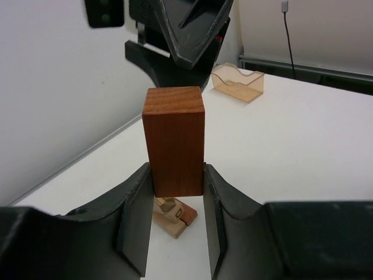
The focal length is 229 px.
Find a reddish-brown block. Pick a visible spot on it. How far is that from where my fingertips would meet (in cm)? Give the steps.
Where the fingertips would meet: pixel (178, 168), depth ≈ 14.9 cm
Reddish-brown block: pixel (175, 140), depth ≈ 12.2 cm
Ahead = object depth − fingertip depth = 12.2 − 14.9 = -2.7 cm
Right of the fingertips ≈ 0.0 cm
Down from the fingertips ≈ -1.8 cm
Distance = √(ahead² + right² + down²) = √((-2.7)² + 0.0² + (-1.8)²) = 3.2 cm
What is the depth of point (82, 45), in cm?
62.0
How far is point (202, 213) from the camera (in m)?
0.45
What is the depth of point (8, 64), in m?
0.53
